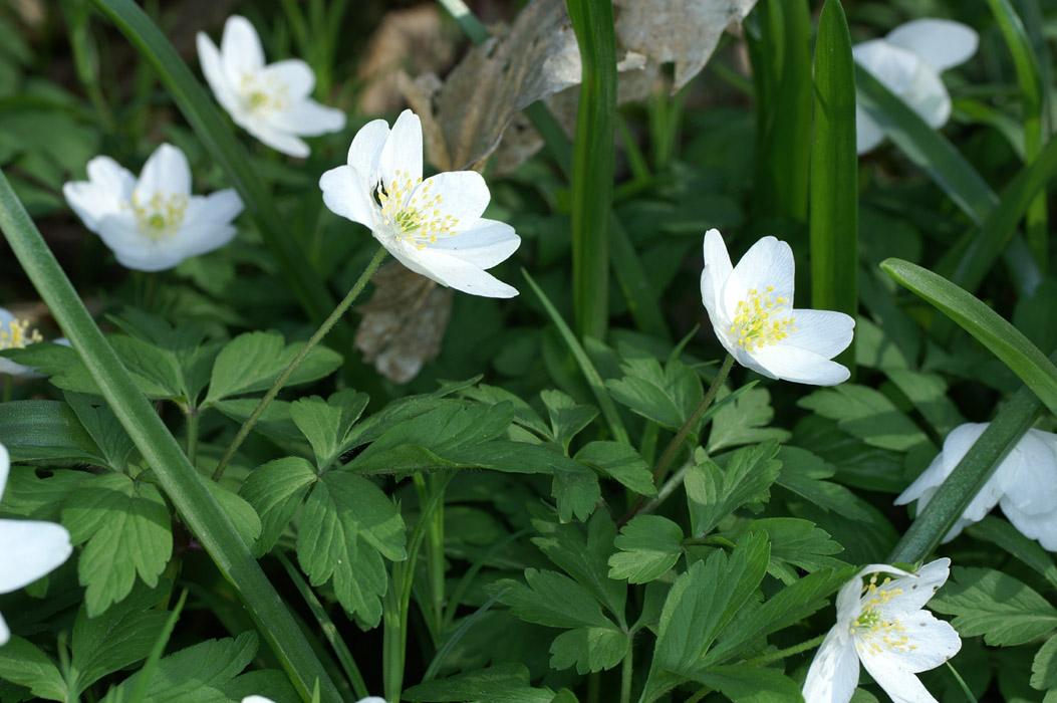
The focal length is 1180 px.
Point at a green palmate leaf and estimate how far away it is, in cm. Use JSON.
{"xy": [482, 687], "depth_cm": 17.1}
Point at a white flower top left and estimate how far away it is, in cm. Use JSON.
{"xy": [152, 209], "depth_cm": 25.7}
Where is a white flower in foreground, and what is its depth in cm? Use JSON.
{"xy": [421, 209], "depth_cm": 19.3}
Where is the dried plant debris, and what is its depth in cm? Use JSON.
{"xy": [403, 321], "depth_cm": 24.7}
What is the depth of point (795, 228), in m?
0.239
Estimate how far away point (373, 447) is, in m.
0.178
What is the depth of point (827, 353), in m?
0.187
